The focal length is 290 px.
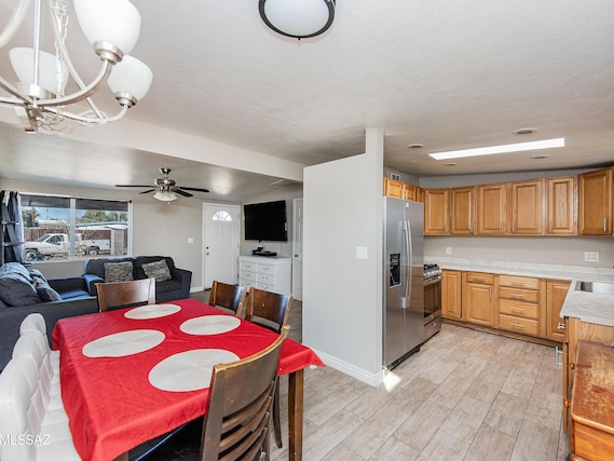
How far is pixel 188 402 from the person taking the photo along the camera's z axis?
1.01 metres

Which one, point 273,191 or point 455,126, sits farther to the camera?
point 273,191

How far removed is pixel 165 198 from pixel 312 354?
3.43m

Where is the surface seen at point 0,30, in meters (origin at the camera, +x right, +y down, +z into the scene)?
(-1.52, -0.99, 1.39)

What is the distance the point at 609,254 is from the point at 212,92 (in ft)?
15.6

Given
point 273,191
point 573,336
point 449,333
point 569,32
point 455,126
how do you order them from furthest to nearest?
point 273,191 → point 449,333 → point 455,126 → point 573,336 → point 569,32

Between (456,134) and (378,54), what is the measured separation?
5.14ft

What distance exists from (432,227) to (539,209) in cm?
131

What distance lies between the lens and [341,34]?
1372mm

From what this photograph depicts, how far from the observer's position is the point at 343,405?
227 centimetres

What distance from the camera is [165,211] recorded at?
6071 millimetres

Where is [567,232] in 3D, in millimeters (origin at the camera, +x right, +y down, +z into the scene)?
(3145, 26, 3555)

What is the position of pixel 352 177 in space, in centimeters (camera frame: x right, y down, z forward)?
(43, -51, 278)

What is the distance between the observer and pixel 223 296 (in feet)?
7.56

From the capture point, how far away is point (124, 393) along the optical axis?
1.03 metres

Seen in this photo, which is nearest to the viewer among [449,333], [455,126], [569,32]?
[569,32]

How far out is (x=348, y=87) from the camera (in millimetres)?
1911

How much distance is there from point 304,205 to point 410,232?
1182 mm

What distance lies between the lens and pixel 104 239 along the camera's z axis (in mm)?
5565

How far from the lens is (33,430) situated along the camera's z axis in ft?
3.42

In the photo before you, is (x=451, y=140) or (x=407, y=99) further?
(x=451, y=140)

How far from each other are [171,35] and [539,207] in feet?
14.3

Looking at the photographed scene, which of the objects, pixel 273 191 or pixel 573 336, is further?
pixel 273 191
